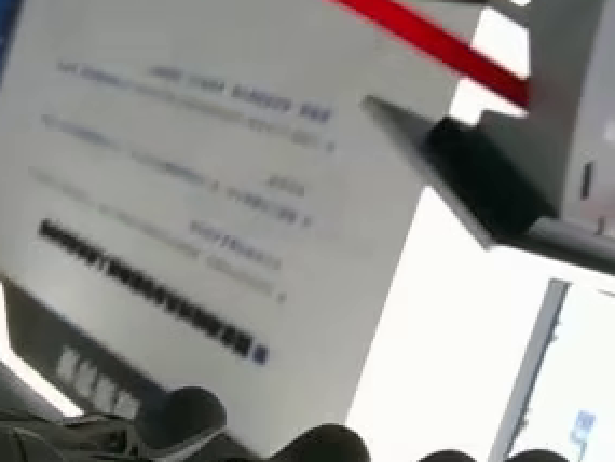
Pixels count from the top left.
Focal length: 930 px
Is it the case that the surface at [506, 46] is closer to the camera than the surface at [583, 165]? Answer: Nope
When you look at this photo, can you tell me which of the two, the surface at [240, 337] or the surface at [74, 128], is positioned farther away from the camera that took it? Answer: surface at [74, 128]
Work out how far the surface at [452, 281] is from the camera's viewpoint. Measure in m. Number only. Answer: 3.62
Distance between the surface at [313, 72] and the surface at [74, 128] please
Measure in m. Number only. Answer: 1.61
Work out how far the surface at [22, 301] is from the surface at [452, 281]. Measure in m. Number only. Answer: 2.37
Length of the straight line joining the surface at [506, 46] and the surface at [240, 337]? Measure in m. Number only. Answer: 1.54
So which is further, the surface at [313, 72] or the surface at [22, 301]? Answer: surface at [22, 301]
